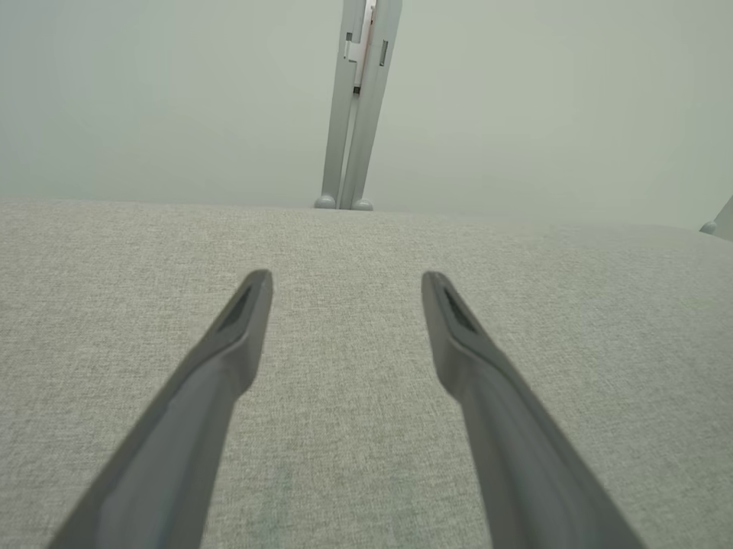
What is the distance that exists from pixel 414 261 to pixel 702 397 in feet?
0.66

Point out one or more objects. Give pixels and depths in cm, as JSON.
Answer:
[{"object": "pale partition", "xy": [76, 91], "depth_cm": 47.8}]

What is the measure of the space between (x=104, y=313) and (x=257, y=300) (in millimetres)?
167

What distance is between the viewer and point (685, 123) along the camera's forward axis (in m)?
0.77

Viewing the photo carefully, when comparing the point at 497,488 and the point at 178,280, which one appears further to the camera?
the point at 178,280

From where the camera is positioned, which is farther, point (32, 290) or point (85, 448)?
point (32, 290)

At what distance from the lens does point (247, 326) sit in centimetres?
7.8

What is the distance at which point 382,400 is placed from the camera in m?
0.19

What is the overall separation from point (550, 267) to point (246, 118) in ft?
1.57

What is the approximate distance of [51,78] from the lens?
460mm

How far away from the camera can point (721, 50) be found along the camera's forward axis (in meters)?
0.69

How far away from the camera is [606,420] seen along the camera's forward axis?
211 millimetres

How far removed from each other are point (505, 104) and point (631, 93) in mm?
256

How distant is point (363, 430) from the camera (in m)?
0.18

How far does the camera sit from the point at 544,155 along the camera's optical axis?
731 millimetres

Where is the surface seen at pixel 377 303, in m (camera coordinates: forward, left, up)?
(0.249, -0.007, -0.019)

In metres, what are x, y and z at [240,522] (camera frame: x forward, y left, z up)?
(0.137, 0.047, -0.094)

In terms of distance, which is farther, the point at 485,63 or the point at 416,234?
the point at 485,63
